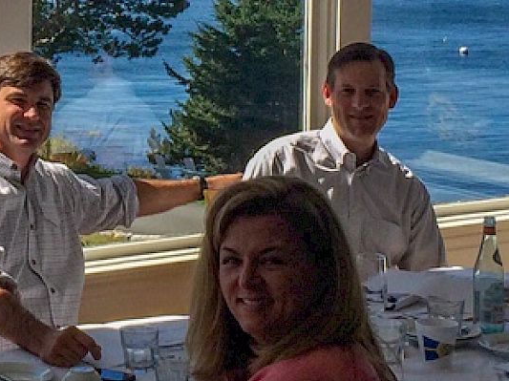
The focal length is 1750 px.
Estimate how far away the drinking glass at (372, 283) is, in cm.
398.8
